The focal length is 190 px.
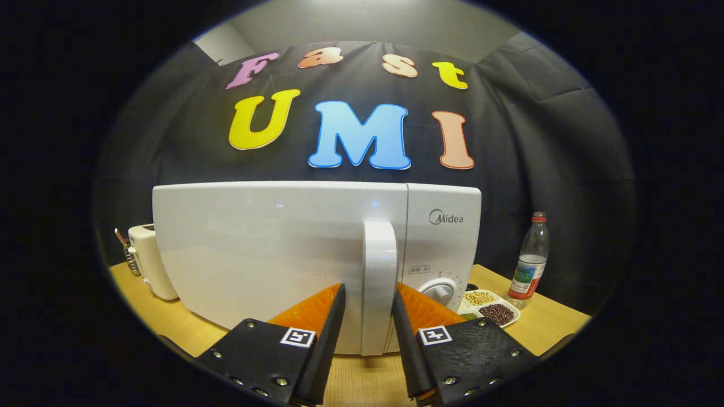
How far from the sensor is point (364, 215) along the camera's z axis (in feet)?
0.419

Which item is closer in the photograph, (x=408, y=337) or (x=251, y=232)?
(x=408, y=337)

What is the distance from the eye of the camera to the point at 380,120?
0.601 metres

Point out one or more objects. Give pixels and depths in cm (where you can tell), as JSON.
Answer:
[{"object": "closed microwave", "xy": [272, 254], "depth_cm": 12.4}, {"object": "water bottle", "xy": [529, 260]}, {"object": "toaster", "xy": [147, 257]}]

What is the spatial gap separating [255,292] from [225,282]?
0.124 feet

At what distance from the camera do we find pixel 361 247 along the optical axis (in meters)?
0.129

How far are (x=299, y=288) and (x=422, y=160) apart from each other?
60.6 centimetres

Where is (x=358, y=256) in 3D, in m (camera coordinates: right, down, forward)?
(-0.007, 0.038, 0.130)

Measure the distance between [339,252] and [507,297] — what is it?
13.65 inches

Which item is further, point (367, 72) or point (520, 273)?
point (367, 72)

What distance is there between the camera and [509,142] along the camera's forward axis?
59.6cm

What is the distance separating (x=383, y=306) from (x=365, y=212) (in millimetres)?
74

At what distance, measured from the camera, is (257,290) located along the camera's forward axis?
12.5 centimetres

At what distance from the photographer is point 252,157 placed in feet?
1.817

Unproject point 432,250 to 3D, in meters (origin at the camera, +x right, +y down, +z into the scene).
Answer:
(0.050, 0.035, 0.136)

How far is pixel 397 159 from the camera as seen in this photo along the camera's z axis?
60.2cm

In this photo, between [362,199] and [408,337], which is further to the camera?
[362,199]

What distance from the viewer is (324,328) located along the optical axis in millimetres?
74
